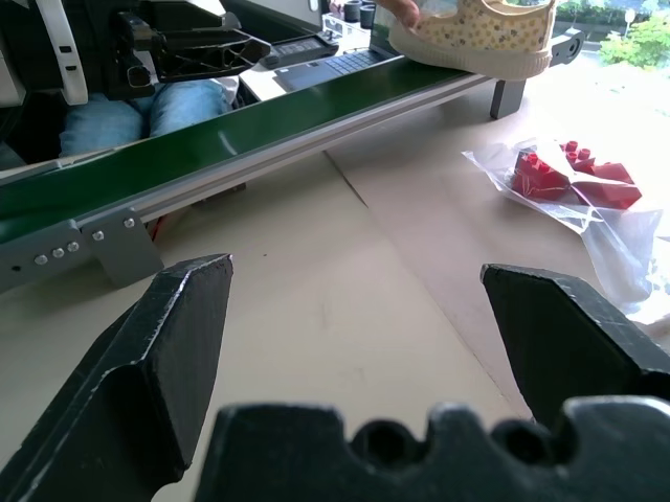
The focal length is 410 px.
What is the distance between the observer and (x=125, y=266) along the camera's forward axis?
1.027 feet

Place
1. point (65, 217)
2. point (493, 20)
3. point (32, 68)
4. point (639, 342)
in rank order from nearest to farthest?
point (639, 342) → point (32, 68) → point (65, 217) → point (493, 20)

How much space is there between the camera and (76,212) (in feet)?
0.964

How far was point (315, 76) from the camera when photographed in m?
0.712

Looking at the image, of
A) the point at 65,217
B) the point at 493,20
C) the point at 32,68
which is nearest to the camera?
the point at 32,68

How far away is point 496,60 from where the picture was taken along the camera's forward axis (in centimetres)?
40.3

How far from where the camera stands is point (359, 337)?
283 mm

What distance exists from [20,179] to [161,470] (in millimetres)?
351

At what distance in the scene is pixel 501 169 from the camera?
391 mm

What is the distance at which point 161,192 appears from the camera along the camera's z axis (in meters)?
0.311

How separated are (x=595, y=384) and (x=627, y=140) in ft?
1.573

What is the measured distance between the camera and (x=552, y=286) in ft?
0.243

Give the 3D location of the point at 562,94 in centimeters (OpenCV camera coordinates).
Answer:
(29.6, -19.9, 52.1)

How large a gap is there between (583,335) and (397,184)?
35.4cm

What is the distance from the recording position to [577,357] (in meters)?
0.067

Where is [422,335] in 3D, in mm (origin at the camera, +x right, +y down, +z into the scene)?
(63, 58, 282)

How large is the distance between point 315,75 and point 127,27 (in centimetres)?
52.6

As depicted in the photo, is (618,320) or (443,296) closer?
(618,320)

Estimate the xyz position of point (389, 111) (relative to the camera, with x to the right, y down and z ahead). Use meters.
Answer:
(0.059, -0.138, 0.407)

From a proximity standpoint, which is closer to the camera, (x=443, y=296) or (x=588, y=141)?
(x=443, y=296)

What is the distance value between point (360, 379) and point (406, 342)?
0.042m

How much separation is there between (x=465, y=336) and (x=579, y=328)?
224 millimetres

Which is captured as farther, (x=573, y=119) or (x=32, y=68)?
(x=573, y=119)
